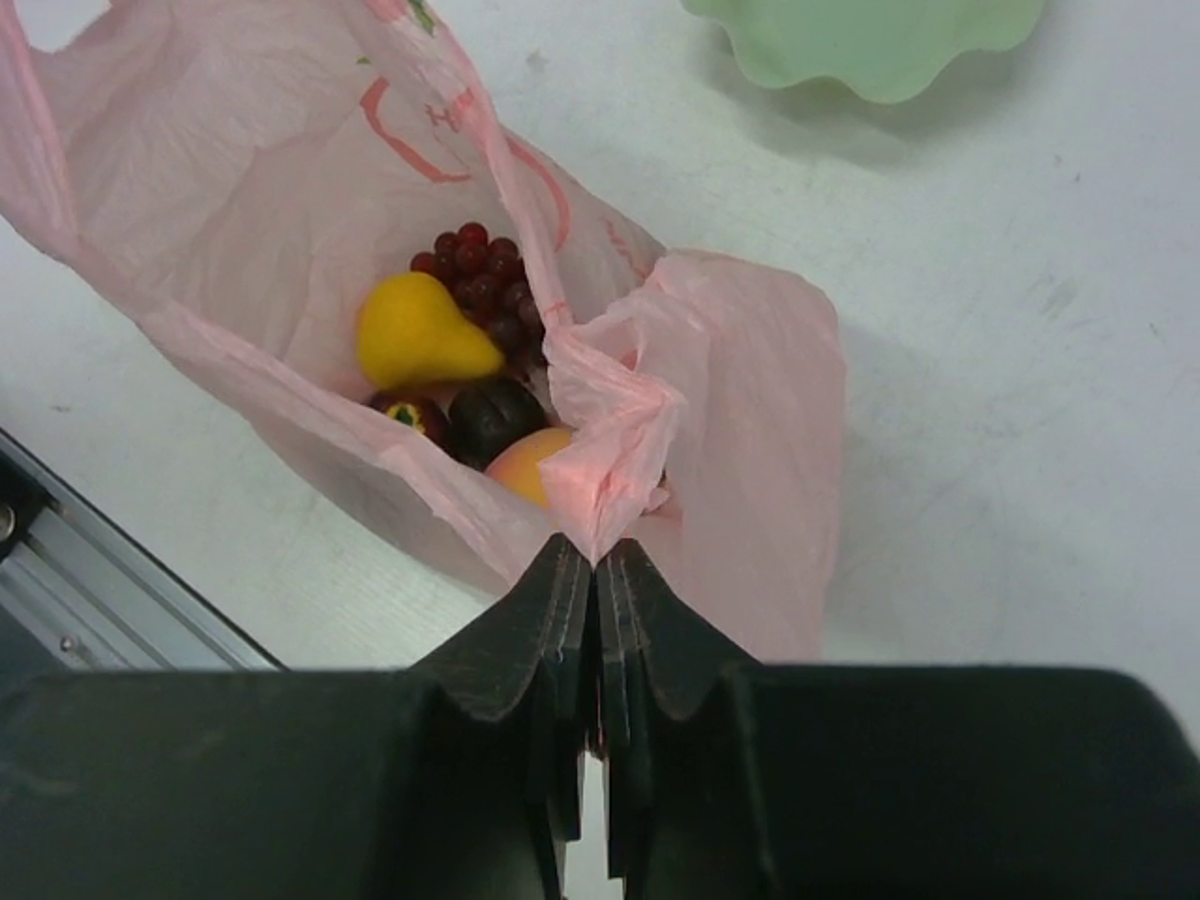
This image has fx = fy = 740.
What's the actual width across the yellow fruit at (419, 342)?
0.07 m

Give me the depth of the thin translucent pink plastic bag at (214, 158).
0.33 m

